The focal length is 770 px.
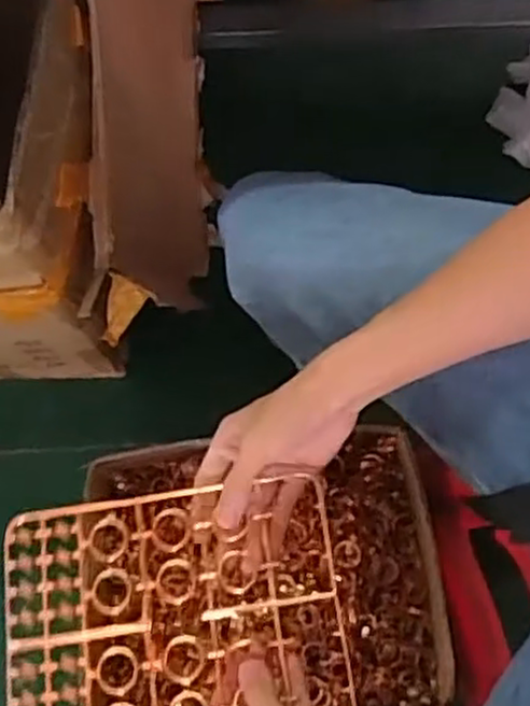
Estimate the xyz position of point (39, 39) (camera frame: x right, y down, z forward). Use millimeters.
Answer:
(-214, -301, 705)

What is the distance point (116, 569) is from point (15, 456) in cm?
54.2

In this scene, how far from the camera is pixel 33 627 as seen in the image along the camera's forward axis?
551mm

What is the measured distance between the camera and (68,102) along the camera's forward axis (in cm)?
75.7

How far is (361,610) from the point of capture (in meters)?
0.804

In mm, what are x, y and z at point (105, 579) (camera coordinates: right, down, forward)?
(-109, 152, 552)

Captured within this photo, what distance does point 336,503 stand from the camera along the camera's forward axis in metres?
0.822

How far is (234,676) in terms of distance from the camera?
1.753ft

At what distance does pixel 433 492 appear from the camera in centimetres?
90.2

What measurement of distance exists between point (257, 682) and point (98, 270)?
44.3 cm

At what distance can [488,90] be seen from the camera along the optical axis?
44.82 inches

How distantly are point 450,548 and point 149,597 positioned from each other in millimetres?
411

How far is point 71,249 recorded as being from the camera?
0.768 meters

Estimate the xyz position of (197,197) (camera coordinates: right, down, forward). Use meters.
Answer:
(-0.096, -0.230, 1.092)

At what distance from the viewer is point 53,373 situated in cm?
104.2
